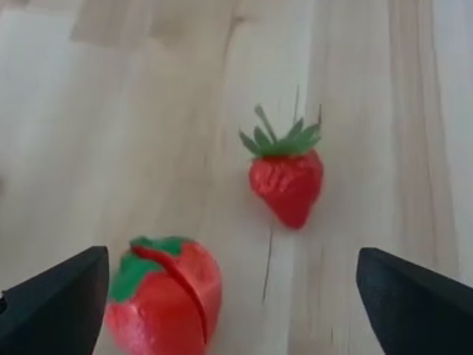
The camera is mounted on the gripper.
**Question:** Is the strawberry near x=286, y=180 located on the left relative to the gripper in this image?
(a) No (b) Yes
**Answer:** a

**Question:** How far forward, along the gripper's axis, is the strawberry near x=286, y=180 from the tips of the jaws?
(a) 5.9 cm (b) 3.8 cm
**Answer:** a

